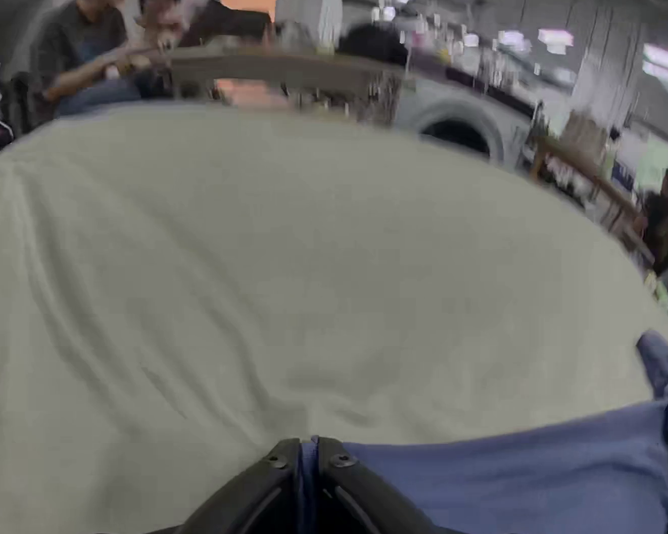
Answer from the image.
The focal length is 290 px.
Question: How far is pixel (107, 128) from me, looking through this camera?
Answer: 18.1 in.

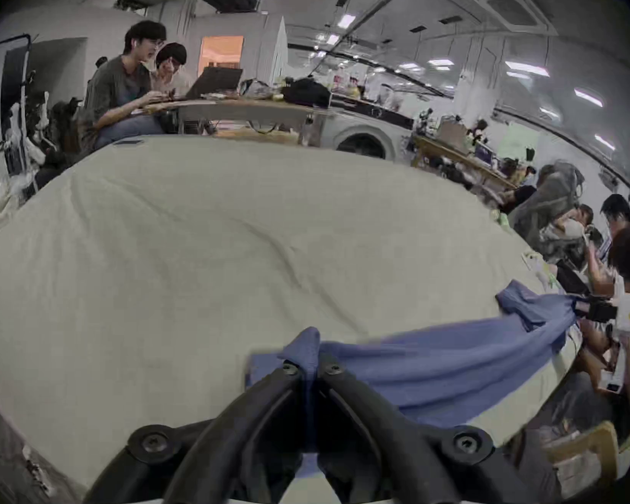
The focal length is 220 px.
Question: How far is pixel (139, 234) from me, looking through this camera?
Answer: 10.5 in.

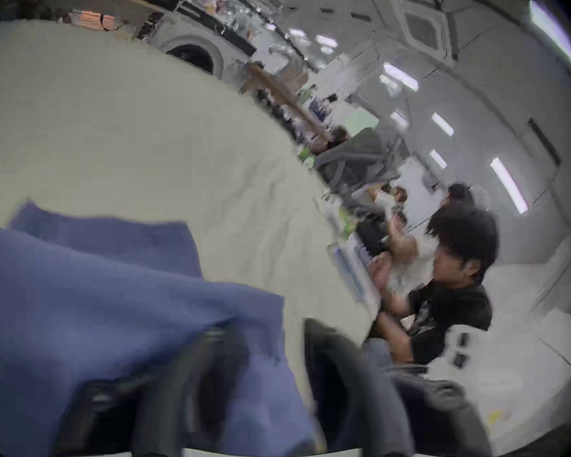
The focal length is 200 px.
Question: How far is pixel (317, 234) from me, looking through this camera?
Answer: 18.0 in.

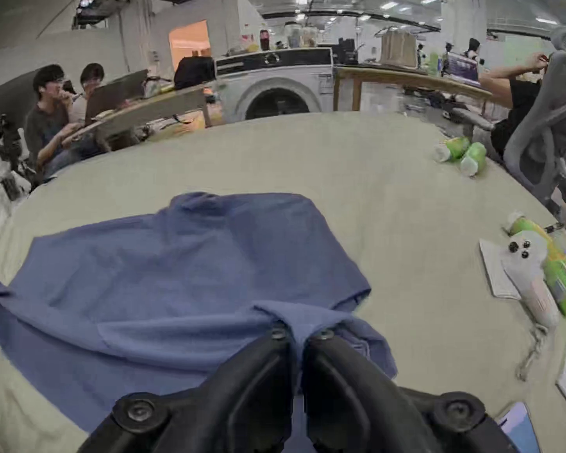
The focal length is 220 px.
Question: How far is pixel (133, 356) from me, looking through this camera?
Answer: 5.5 in.

